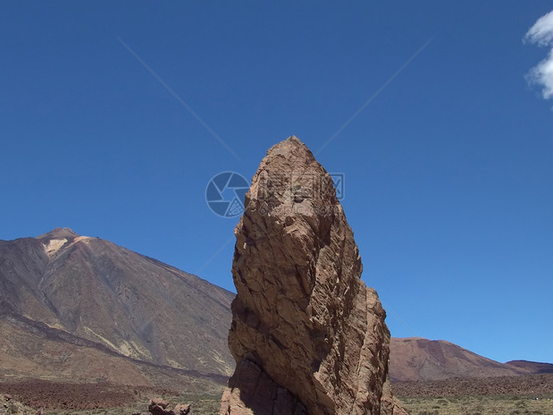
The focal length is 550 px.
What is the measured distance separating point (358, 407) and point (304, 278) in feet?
11.4

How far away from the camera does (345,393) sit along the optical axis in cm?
1368

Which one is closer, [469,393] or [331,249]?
[331,249]

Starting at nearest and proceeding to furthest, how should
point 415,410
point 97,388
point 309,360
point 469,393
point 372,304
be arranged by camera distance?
1. point 309,360
2. point 372,304
3. point 415,410
4. point 469,393
5. point 97,388

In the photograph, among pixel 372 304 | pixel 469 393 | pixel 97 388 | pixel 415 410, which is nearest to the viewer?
pixel 372 304

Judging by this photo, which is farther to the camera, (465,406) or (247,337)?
(465,406)

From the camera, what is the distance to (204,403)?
52.8 metres

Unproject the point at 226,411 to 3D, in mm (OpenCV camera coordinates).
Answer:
(-1259, 5153, 14071)

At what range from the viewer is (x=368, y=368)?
14488 mm

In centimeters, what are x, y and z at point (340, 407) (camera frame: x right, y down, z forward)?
(154, 476, 1330)

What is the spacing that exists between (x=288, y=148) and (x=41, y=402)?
39.3 meters

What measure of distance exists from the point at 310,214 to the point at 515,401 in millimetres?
37596

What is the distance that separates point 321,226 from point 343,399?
167 inches

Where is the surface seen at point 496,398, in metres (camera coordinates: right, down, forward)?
(18.46, 16.03, 46.86)

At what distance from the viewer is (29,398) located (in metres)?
45.8

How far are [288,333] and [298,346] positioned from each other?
438 millimetres

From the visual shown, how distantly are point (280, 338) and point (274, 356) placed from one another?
1.90ft

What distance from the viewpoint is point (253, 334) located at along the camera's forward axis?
1475 centimetres

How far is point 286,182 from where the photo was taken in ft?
47.6

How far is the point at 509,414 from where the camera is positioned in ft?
113

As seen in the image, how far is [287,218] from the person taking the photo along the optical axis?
44.2 ft

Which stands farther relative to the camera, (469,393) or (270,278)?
(469,393)

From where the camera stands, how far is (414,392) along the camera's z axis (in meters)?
60.8
